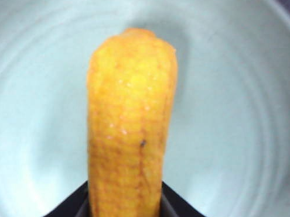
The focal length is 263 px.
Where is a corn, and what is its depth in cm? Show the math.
Location: (130, 149)
Opposite edges: (87, 152), (164, 152)
Apparent size = 164 - 87 = 77 px
True size: about 3.0 cm
Distance = focal length * true size / apparent size = 263 * 3.0 / 77 = 10.2 cm
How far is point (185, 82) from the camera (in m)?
0.144
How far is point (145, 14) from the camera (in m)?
0.135
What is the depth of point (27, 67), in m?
0.140
